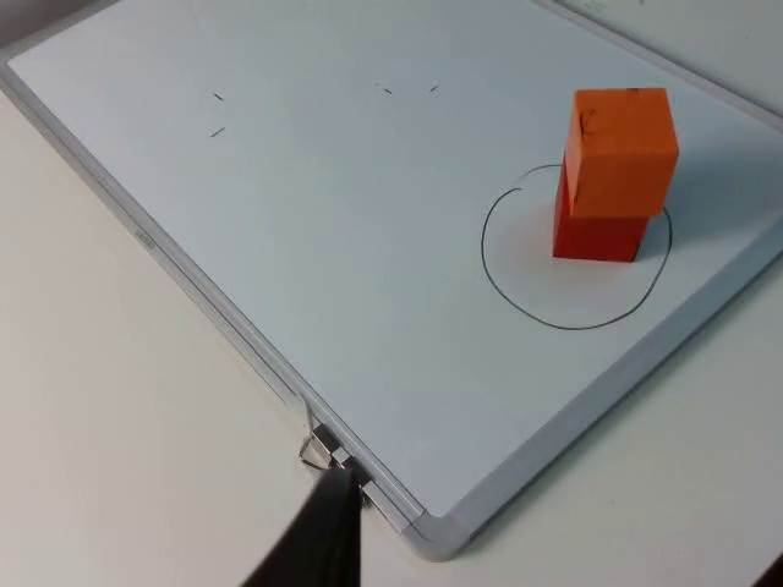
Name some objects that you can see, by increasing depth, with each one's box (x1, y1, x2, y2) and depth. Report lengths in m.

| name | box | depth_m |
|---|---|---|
| orange cube | [565, 88, 679, 218] | 0.391 |
| red cube | [553, 163, 648, 262] | 0.457 |
| whiteboard | [6, 0, 783, 558] | 0.528 |

